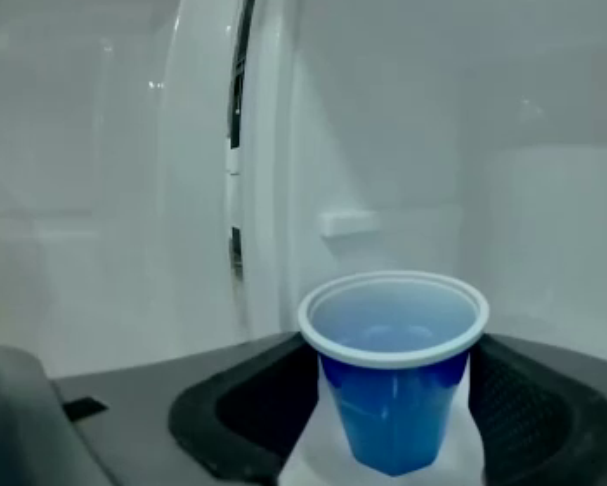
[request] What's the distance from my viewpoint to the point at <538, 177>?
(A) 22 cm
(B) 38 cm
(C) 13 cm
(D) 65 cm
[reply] (C)
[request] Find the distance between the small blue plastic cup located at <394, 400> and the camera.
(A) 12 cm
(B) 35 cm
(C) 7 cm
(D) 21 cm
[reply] (C)
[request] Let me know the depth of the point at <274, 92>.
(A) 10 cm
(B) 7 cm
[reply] (A)
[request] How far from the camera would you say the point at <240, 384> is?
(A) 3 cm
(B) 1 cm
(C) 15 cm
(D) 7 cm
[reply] (D)
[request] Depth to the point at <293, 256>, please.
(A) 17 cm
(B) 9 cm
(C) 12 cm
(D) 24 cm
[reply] (C)
